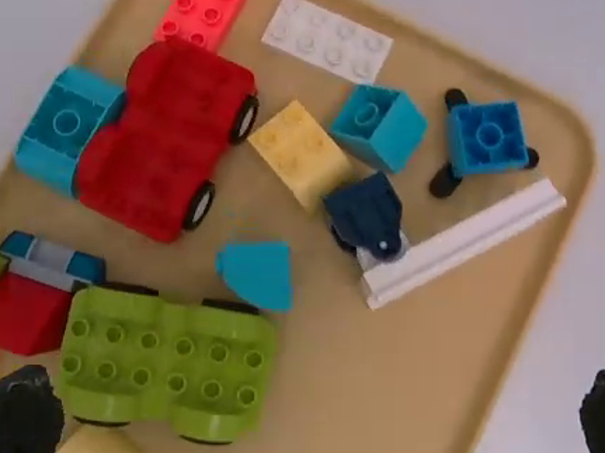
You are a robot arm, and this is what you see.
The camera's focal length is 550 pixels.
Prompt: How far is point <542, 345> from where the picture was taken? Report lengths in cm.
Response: roughly 27.7 centimetres

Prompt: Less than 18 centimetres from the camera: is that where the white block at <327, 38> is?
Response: nope

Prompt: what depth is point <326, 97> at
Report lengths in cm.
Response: roughly 29.3 centimetres

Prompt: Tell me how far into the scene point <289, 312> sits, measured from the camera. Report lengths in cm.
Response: roughly 27.8 centimetres

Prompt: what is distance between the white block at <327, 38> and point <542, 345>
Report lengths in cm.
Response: roughly 19.5 centimetres

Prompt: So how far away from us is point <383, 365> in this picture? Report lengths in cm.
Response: roughly 27.4 centimetres

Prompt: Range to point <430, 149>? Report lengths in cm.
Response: roughly 28.8 centimetres

